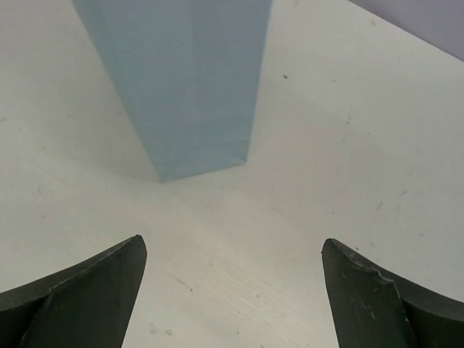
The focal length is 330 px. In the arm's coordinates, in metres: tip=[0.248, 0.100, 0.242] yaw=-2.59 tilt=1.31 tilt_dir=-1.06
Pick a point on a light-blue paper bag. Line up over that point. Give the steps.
Light-blue paper bag: pixel (182, 59)
Spot straight below the gripper: (215, 308)
Gap right in the image ~ -0.038 m
Gap up in the image ~ 0.152 m
Image right, in the arm's axes = (cos(yaw), sin(yaw)) = (cos(-2.59), sin(-2.59)) = (-0.852, -0.524)
Image up, in the arm's axes = (-sin(yaw), cos(yaw)) = (0.524, -0.852)
Move = gap right * image right + gap up * image up = -0.038 * (-0.852, -0.524) + 0.152 * (0.524, -0.852) = (0.112, -0.110) m
Target = tip + move = (0.248, 0.100) + (0.112, -0.110) = (0.360, -0.010) m
Length of the move = sqrt(0.112**2 + (-0.110)**2) = 0.157 m
Lined up already (within 0.02 m)? 0.157 >= 0.02, so no
